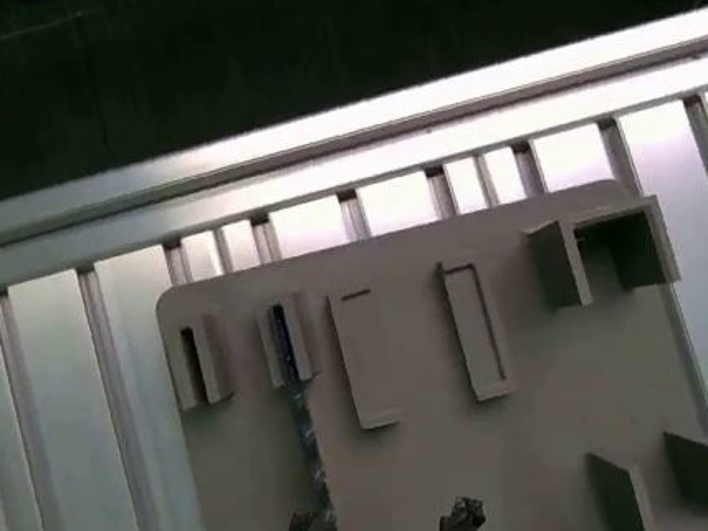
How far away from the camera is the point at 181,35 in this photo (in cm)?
111.6

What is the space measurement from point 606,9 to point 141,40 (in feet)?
2.654

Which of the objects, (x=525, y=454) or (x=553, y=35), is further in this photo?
(x=553, y=35)

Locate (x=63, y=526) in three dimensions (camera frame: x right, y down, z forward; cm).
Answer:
(-12.3, 11.0, 27.2)

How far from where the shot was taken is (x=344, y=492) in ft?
0.882

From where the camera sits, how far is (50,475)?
27.4cm

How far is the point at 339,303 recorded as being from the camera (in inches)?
10.43

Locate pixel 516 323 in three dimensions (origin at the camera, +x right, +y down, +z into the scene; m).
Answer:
(0.068, 0.024, 0.276)

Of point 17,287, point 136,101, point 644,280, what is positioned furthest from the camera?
point 136,101

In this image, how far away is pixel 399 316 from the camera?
0.901ft

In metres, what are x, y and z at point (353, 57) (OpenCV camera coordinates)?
(-0.002, -0.357, 1.123)

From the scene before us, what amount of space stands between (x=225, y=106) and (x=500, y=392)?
3.100 feet

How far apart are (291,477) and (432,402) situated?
0.215 ft

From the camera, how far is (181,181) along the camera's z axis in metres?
0.284

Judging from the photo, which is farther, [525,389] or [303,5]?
[303,5]

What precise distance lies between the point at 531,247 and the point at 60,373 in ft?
0.680

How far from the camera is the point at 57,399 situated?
0.276 m

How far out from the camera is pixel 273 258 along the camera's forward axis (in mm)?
288

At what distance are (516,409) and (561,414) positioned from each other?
0.019 meters

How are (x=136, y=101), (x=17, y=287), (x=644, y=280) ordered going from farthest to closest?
(x=136, y=101) > (x=17, y=287) > (x=644, y=280)

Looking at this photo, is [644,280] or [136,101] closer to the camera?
[644,280]

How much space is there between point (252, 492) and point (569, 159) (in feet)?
0.643

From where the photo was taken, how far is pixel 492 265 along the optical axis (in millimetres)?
277
